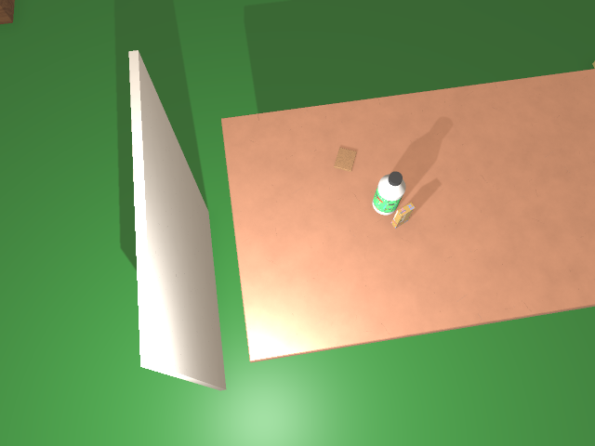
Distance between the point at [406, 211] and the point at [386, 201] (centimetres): 5.2 cm
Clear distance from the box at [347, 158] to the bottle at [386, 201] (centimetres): 8.7 cm
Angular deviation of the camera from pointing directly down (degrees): 22 degrees
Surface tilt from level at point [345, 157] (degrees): 0 degrees
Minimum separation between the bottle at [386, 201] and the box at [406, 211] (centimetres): 1.9 cm
